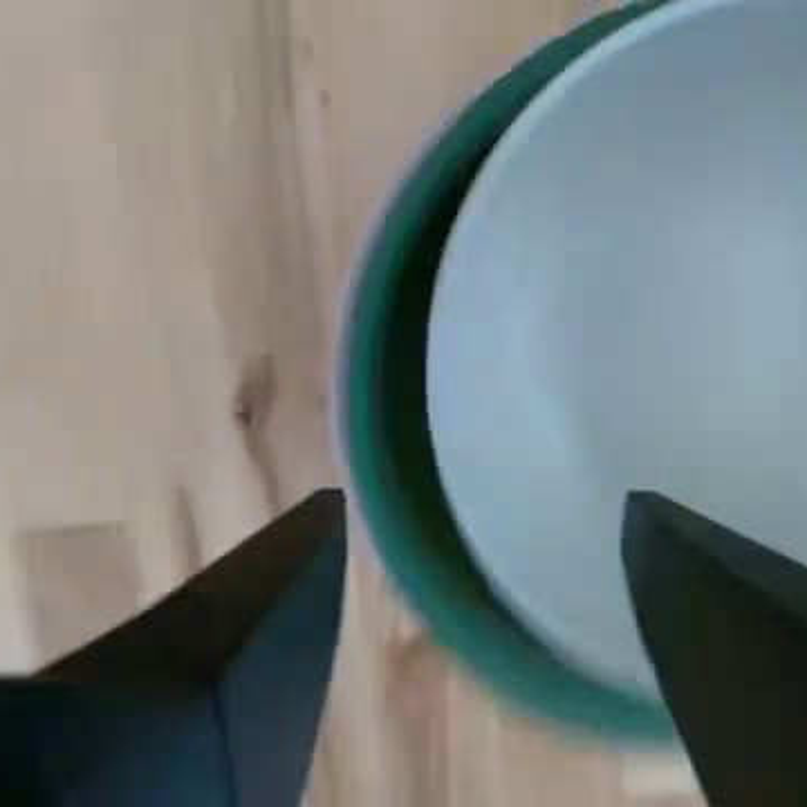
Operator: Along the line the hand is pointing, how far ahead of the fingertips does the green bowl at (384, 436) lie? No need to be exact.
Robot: Estimated 6 cm.
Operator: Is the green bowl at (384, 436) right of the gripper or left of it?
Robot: My answer: left.
